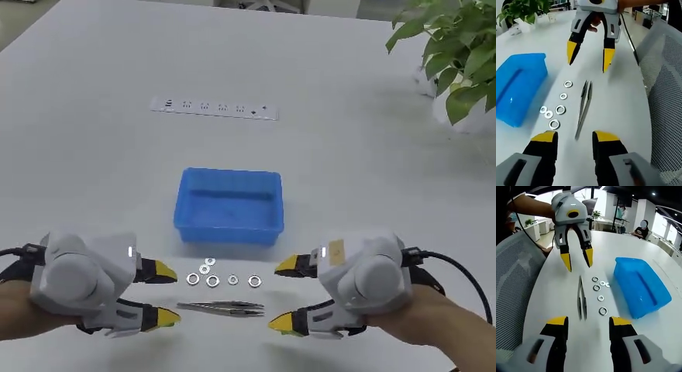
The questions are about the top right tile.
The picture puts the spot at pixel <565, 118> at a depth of 16.3 cm.
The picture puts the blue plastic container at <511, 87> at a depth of 19.4 cm.
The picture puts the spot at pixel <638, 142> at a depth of 13.8 cm.
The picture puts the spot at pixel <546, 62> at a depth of 25.9 cm.
